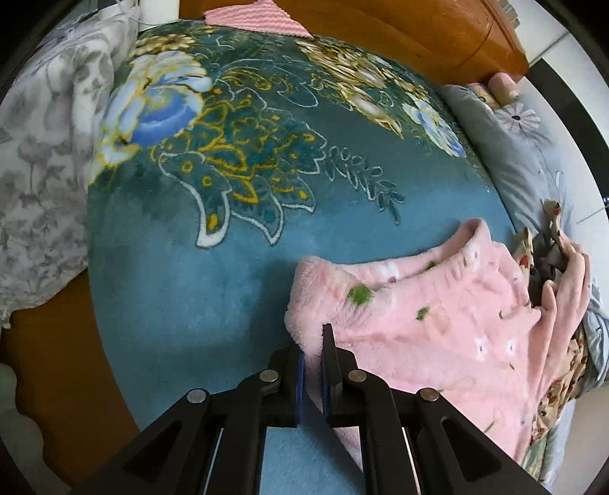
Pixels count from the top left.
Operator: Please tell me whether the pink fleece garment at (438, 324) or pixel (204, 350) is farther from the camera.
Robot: the pink fleece garment at (438, 324)
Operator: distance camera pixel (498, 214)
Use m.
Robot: 0.370 metres
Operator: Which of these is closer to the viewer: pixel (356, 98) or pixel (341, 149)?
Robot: pixel (341, 149)
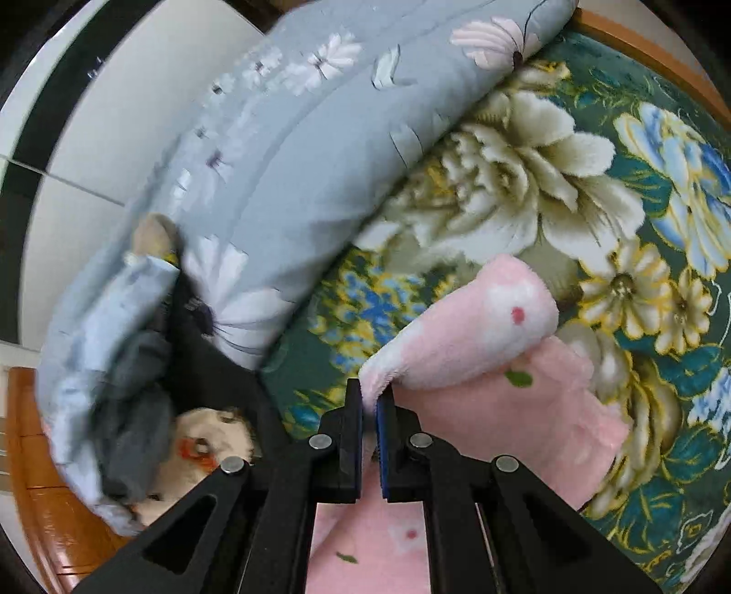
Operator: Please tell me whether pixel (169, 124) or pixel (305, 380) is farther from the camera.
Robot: pixel (169, 124)
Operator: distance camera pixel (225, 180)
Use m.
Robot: 0.301 metres
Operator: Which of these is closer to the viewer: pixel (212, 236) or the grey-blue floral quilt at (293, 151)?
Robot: the grey-blue floral quilt at (293, 151)
